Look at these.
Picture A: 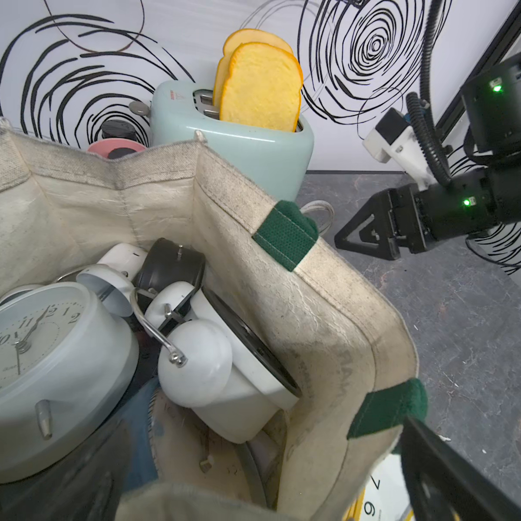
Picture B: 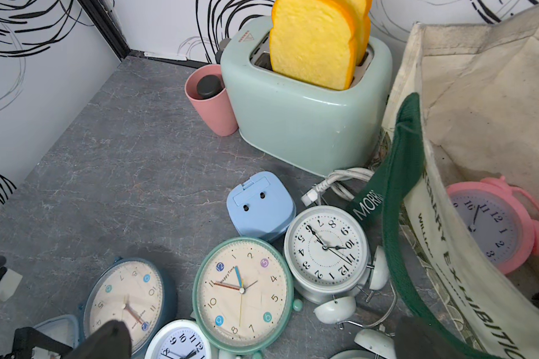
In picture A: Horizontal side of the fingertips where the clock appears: left
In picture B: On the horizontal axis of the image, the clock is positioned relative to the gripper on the right.
